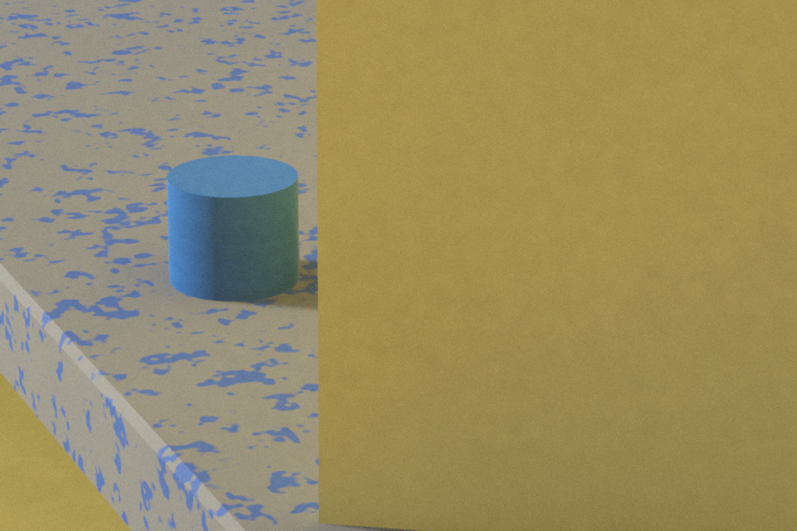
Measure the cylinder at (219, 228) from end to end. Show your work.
Actual span ≈ 3.1 cm
Edges: (168, 229), (298, 228)
Span in pixels = sqrt((298 - 168)^2 + (229 - 228)^2) = 130 px
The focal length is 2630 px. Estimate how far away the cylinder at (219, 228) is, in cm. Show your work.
Distance = focal length * actual span / span in pixels = 2630 * 3.1 / 130 = 62.7 cm
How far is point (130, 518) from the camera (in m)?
0.572
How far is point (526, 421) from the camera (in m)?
0.500
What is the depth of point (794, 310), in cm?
48.4
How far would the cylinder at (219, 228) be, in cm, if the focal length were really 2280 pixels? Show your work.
Distance = focal length * actual span / span in pixels = 2280 * 3.1 / 130 = 54.4 cm
